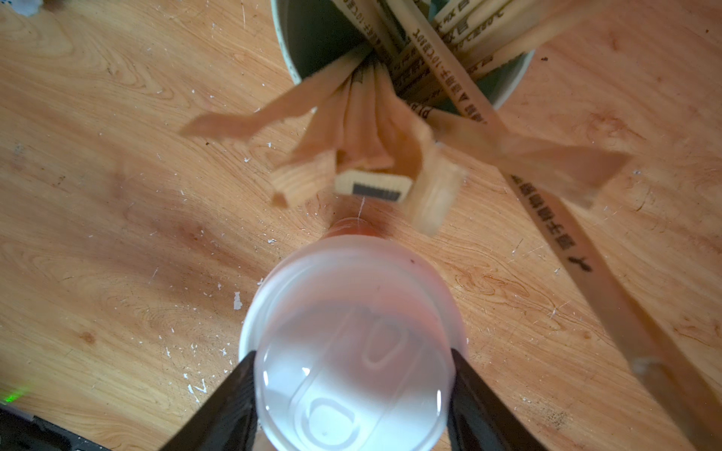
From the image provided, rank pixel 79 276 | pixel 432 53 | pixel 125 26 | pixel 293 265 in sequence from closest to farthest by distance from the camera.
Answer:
1. pixel 293 265
2. pixel 432 53
3. pixel 125 26
4. pixel 79 276

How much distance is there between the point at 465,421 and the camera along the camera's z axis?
65mm

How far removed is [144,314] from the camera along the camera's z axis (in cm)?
28.1

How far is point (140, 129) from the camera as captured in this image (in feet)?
0.836

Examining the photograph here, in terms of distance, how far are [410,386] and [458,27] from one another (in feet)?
0.453

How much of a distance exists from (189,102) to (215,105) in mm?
26

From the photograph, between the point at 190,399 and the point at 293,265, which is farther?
the point at 190,399

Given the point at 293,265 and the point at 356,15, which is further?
the point at 356,15

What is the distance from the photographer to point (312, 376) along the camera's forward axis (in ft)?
0.220

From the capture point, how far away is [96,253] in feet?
0.893

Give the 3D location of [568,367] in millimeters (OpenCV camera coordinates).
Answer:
(243, 156, 285)

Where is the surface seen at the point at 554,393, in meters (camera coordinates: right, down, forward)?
(0.231, 0.186, 0.289)

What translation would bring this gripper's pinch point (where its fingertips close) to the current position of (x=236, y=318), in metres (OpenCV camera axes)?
(-0.131, 0.051, 0.185)

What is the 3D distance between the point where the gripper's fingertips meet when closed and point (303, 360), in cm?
3.5

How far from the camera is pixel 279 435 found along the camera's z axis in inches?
2.73

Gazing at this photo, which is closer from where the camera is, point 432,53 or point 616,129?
point 432,53

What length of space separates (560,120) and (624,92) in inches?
2.52

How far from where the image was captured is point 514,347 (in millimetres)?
282

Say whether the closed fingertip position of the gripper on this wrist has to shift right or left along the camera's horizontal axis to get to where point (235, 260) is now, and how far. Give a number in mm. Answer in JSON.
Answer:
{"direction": "left", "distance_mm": 128}

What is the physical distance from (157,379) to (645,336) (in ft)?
1.319

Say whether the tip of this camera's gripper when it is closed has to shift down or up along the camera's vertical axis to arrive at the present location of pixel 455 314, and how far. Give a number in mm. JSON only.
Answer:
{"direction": "up", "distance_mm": 21}

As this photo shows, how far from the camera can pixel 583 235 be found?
2.90 inches

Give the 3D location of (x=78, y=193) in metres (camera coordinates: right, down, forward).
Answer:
(-0.288, -0.026, 0.264)

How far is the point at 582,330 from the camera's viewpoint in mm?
279

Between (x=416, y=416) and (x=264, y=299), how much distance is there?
5.4cm

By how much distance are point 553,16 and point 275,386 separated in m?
0.142

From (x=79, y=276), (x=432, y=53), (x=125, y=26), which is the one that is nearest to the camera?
(x=432, y=53)
